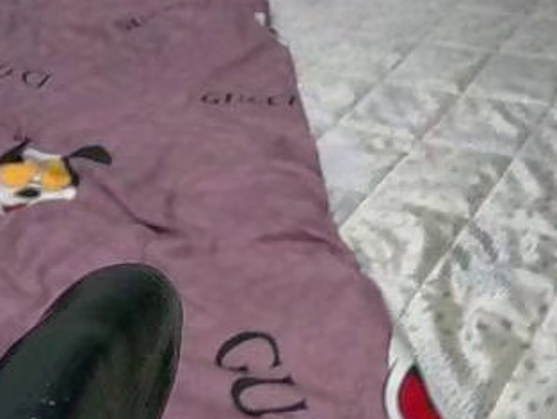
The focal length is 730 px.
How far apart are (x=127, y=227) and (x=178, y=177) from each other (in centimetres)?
7.5

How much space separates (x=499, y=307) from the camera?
518mm

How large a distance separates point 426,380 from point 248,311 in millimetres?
139

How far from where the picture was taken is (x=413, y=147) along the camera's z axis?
2.293 ft

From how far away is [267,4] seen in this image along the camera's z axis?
0.963m

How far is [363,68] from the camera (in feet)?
2.750

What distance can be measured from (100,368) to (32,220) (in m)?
0.622

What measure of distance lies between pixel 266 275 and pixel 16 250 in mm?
230

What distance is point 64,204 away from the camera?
675mm

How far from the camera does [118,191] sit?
2.192 feet

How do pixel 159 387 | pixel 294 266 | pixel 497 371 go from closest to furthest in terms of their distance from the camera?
pixel 159 387 < pixel 497 371 < pixel 294 266

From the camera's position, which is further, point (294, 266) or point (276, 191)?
point (276, 191)

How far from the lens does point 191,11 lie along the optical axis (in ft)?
3.124

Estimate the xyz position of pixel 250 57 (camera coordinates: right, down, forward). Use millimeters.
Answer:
(-30, -170, 845)

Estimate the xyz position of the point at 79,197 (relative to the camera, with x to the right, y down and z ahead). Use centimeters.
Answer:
(-17.8, -1.0, 67.8)

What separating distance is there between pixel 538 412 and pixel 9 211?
49.3 cm

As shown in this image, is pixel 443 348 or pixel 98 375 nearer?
pixel 98 375

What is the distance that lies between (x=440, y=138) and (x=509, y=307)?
23.4cm

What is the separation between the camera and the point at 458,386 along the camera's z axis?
471mm

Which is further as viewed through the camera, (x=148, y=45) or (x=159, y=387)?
(x=148, y=45)

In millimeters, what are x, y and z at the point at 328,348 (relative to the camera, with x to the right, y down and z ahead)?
(33, 91, 467)

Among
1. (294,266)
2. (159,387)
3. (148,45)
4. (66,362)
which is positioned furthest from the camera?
(148,45)

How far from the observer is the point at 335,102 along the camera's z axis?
78.8cm
